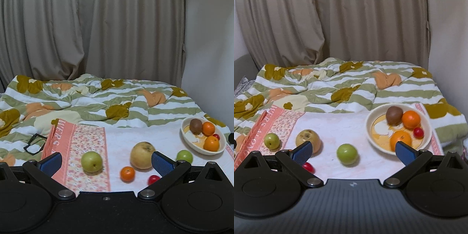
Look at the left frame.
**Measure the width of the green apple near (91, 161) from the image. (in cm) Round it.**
approx. 5 cm

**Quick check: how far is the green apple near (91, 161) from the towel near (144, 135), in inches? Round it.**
approx. 8 in

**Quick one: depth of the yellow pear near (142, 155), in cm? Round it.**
approx. 32 cm

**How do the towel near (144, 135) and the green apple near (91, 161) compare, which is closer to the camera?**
the green apple

